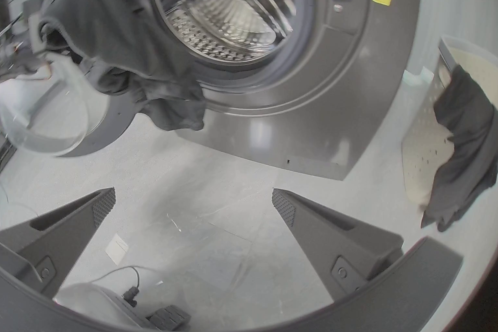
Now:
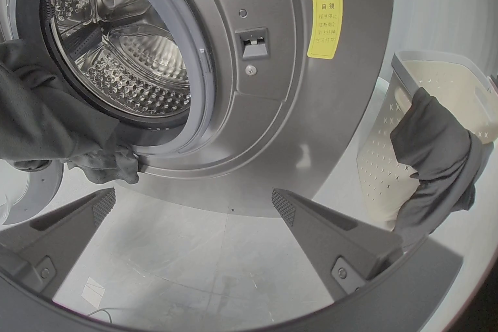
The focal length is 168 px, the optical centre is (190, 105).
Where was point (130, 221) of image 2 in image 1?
[184, 168]
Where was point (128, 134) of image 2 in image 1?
[210, 73]
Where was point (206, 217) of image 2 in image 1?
[258, 171]
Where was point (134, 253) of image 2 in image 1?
[185, 197]
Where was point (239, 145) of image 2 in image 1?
[319, 75]
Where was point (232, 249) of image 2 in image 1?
hidden
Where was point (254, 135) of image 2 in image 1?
[333, 64]
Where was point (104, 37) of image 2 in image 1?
out of view
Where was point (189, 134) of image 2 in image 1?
[280, 63]
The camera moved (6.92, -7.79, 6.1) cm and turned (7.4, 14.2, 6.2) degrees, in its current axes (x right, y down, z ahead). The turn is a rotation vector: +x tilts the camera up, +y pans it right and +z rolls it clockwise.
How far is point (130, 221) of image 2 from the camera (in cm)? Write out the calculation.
Match in image 1: (184, 168)
Lens distortion: too large to triangulate
Estimated depth ≈ 48.6 cm
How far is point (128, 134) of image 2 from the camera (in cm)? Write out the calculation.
Match in image 1: (210, 73)
Lens distortion: small
Corrected for the turn = (210, 73) rotated by (-7.4, -14.2, -6.2) degrees = (166, 95)
Shift in y = 95 - 134 = -39 px
Pixels from centre = 95 - 105 = -10 px
Depth = (focal length · move down - pixels from centre · move ahead) / shift = (168 · (-7.79) - (-10) · 6.1) / (-39) = (-1308.72 - (-61)) / (-39) = -1247.72 / (-39) = 32.0 cm
